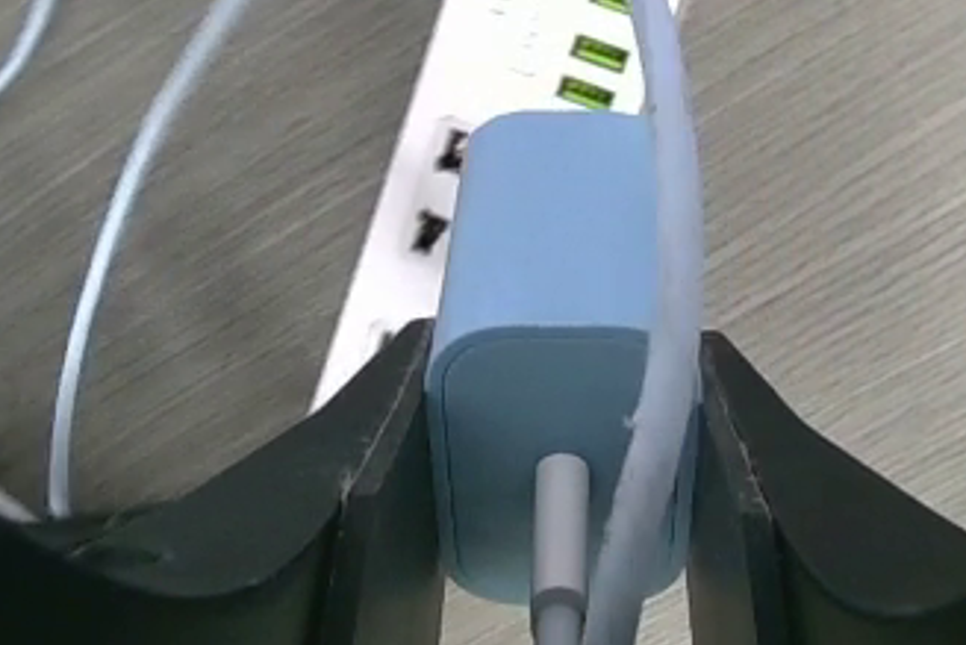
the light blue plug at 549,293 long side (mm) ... 63
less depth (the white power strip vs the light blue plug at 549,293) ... light blue plug
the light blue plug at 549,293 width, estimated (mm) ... 23
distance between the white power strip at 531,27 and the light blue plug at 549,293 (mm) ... 136
